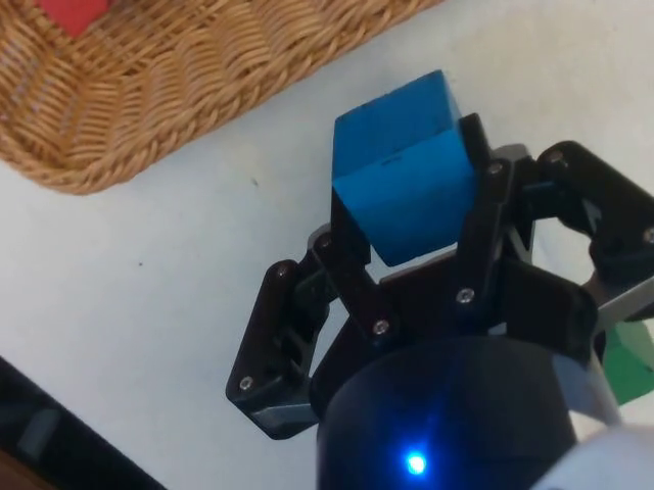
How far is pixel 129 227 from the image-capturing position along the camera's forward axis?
1.320 feet

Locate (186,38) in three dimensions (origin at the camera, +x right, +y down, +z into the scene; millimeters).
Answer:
(-68, -104, 297)

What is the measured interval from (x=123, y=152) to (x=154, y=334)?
21.7 cm

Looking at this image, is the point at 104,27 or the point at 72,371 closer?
the point at 104,27

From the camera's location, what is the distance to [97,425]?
0.559 m

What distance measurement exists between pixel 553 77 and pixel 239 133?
0.545ft

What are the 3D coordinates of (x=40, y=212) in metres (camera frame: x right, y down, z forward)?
(-0.185, -0.028, 0.402)

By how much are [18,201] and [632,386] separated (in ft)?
1.303

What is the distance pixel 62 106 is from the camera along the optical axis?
309 mm

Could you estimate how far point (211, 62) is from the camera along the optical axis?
0.281 metres

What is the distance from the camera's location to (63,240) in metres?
0.416

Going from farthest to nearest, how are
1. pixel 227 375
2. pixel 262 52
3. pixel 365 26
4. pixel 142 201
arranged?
pixel 227 375
pixel 142 201
pixel 262 52
pixel 365 26

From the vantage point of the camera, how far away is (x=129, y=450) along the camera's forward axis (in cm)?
58.1

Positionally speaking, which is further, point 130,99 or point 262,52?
point 130,99

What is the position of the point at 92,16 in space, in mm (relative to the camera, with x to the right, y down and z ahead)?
(-92, -93, 244)

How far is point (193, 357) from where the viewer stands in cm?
48.4

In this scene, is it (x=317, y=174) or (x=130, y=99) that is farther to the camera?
(x=317, y=174)

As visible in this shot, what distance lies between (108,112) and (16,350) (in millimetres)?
276

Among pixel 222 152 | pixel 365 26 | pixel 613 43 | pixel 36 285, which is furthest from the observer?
pixel 36 285

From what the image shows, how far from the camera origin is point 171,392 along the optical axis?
51.5cm

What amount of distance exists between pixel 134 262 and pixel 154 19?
0.585 feet

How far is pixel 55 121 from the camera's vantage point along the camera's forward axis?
0.306m

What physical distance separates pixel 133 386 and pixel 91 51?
0.296m
